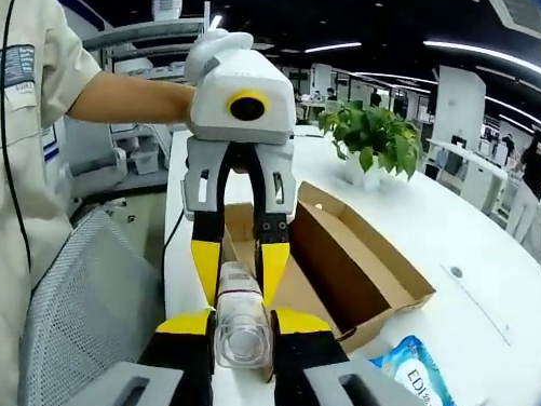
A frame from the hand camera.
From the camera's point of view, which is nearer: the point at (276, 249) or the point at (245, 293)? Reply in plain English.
Between the point at (276, 249) and the point at (245, 293), the one more in the foreground is the point at (245, 293).

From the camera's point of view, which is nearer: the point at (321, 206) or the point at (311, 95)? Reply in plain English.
Between the point at (321, 206) and the point at (311, 95), the one more in the foreground is the point at (321, 206).

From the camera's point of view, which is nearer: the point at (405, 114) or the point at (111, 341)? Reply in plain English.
Between the point at (405, 114) and the point at (111, 341), the one more in the foreground is the point at (111, 341).

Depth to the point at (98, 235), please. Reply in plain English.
Looking through the camera, the point at (98, 235) is about 24 centimeters away.

